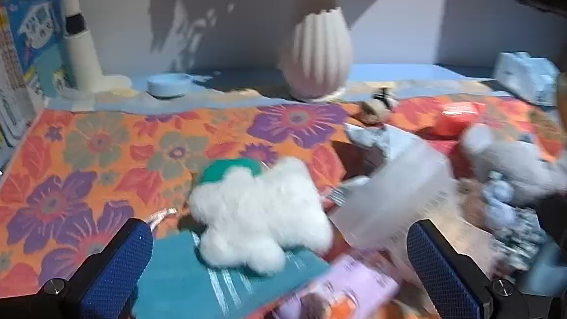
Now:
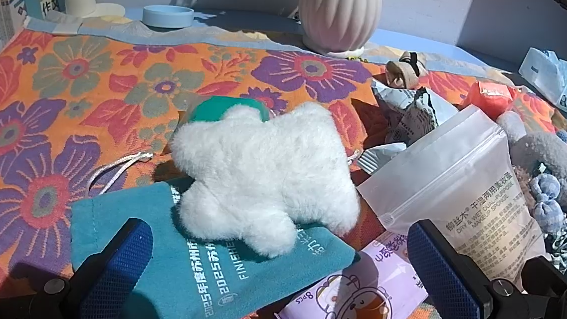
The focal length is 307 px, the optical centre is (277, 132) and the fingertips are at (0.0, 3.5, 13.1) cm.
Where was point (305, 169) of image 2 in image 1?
[286, 209]
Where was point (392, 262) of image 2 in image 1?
[358, 270]
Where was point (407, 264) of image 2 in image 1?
[372, 271]
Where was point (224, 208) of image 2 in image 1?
[231, 244]
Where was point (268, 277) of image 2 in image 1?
[266, 288]
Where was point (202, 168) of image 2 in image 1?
[212, 218]
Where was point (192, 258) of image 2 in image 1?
[212, 280]
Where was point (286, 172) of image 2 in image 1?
[272, 213]
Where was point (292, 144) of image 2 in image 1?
[274, 193]
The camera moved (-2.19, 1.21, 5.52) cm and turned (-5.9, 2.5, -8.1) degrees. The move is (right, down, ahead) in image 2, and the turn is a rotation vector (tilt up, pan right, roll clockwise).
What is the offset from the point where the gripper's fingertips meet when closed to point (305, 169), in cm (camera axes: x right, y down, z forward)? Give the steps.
Same point in image 1: (286, 209)
Lens distortion: small
Without the rotation = (286, 209) rotated by (5.9, -2.5, 8.1) degrees = (264, 176)
Shift in x = 264 - 305 = -41 px
Pixels from centre = 264 - 277 = -13 px
Depth = (focal length × move right - pixels from centre × move ahead) / shift = (307 × (-2.19) - (-13) × 5.52) / (-41) = (-672.33 - (-71.76)) / (-41) = -600.57 / (-41) = 14.6 cm
Right of the camera = (x - centre x) × depth / focal length = (305 - 277) × 14.6 / 307 = 1.3 cm
Down from the camera = (y - centre y) × depth / focal length = (169 - 132) × 14.6 / 307 = 1.8 cm
Offset = (right, down, depth) - fingertips = (1.3, 1.8, 14.6) - (0.0, 3.5, 13.1) = (1.3, -1.7, 1.5) cm
Is that point where the fingertips would close? no
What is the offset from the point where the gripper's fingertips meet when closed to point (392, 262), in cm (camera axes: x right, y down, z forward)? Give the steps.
Same point in image 1: (358, 270)
Lens distortion: too large to triangulate
Estimated depth ≈ 12.6 cm
Right of the camera ≈ 5.3 cm
Down from the camera ≈ 6.0 cm
Offset = (right, down, depth) - fingertips = (5.3, 6.0, 12.6) - (0.0, 3.5, 13.1) = (5.3, 2.5, -0.5) cm
Is that point where the fingertips would close? no
